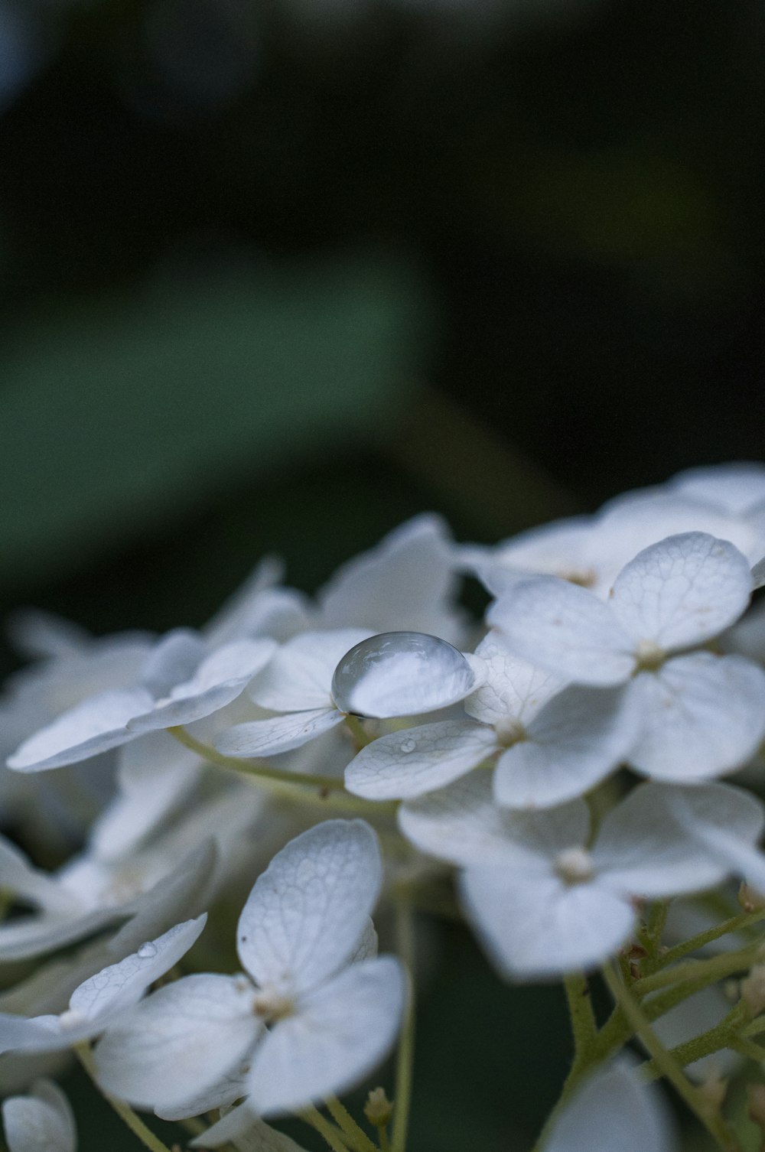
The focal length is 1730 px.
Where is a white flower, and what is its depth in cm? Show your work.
Location: (280, 993)
Endpoints: (156, 1108), (379, 887)
Size in the image = sqrt((379 - 156)^2 + (1108 - 887)^2) = 314 px
True size ≈ 1.6 cm
Depth = focal length * true size / size in the image = 1730 * 1.6 / 314 = 8.8 cm
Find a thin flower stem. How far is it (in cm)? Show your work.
Location: (287, 779)
Endpoints: (170, 733), (393, 811)
Size in the image = sqrt((393 - 170)^2 + (811 - 733)^2) = 236 px
True size ≈ 1.5 cm
Depth = focal length * true size / size in the image = 1730 * 1.5 / 236 = 11.0 cm
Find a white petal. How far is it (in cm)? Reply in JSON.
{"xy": [489, 828], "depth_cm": 8.9}
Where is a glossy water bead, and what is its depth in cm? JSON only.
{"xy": [401, 676], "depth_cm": 9.7}
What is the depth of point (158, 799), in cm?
12.5
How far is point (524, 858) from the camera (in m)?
0.086
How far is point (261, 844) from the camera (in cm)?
12.7
